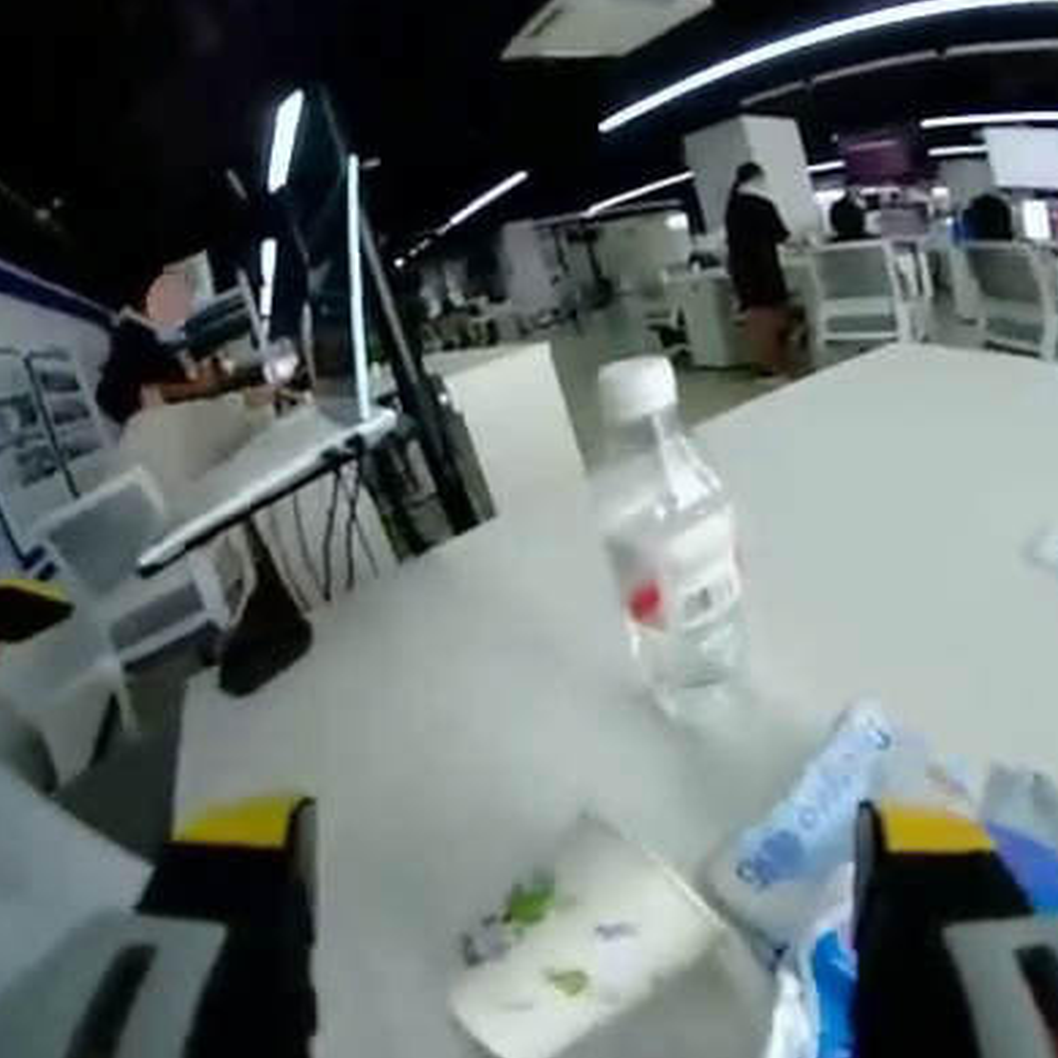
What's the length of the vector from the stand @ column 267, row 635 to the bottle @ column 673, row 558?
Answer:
38.8 cm
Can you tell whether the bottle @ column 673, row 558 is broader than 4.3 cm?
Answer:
yep
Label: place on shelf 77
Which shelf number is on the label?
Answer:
The label says shelf 77.
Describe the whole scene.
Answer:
A gripper with black and yellow tips is over a pale table holding a clear bottle with a white cap and some packets. Behind it is a large office-like room with white chairs, desks and a few people. Long strip lights hang from a dark ceiling.
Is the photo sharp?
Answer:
No, the photo is rather blurry, with soft edges on most objects.
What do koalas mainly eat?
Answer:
Eucalyptus leaves
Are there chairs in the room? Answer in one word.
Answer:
Yes
